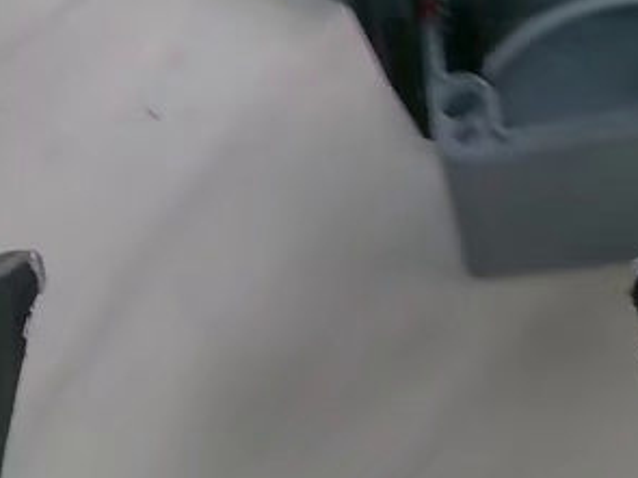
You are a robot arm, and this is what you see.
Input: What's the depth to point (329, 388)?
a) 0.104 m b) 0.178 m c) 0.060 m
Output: b
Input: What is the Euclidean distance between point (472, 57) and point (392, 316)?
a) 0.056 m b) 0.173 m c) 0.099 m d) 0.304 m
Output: a
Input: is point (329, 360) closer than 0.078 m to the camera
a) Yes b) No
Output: b
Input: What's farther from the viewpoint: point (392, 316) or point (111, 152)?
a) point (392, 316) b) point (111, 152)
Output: b
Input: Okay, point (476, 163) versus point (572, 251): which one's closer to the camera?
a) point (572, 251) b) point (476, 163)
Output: b
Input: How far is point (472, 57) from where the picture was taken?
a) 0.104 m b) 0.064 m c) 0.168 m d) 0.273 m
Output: c
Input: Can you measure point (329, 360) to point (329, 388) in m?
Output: 0.007 m
